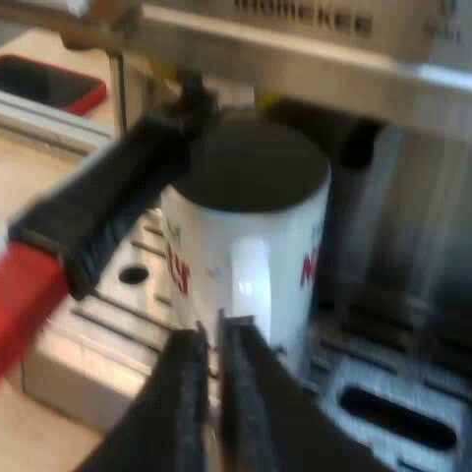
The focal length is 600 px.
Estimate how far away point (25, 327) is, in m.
0.171
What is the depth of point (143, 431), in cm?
7.8
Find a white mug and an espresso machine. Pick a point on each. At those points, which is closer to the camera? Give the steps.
White mug: pixel (244, 250), depth ≈ 25.8 cm
Espresso machine: pixel (392, 84), depth ≈ 16.4 cm
Comparison: 16.4 < 25.8
Closer to the camera: espresso machine
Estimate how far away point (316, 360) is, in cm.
31.9
